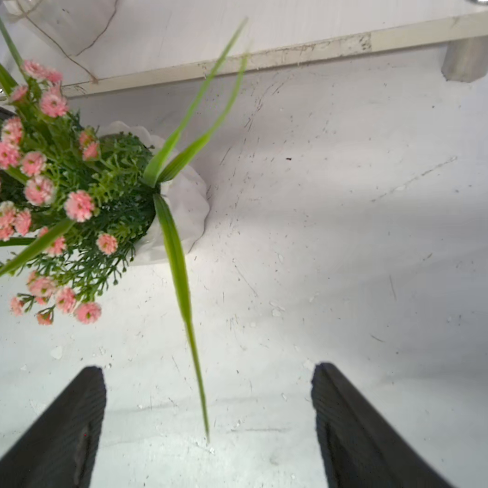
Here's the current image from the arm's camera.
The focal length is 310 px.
fingertips to the pink plant near (76, 211) along approach axis (centimeters): 4.5
the pink plant near (76, 211) left or right of hand: left
wrist frame vert delta from the gripper's centerline to the pink plant near (76, 211) (centimeters): 3.1 up
